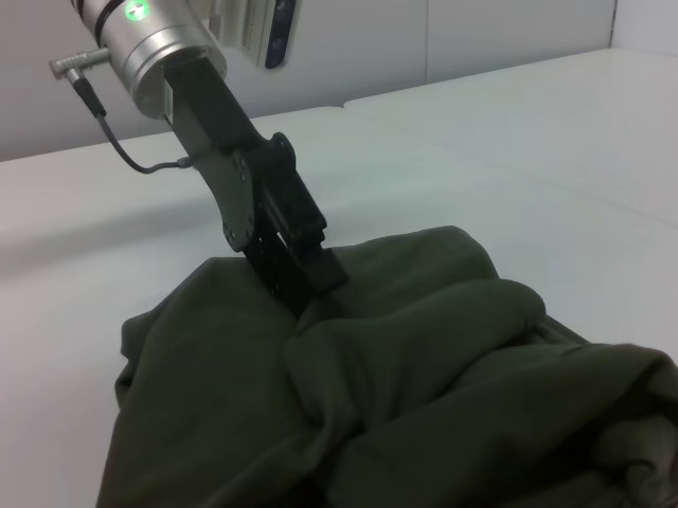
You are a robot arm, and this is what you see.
### What's the range from the camera to the spot at (647, 293) in centimetres?
42.3 centimeters

### What's the range from the camera to the spot at (358, 141) in centimetres?
76.8 centimeters

### What's the range from the camera to the spot at (35, 406) in centimetres?
34.9 centimeters

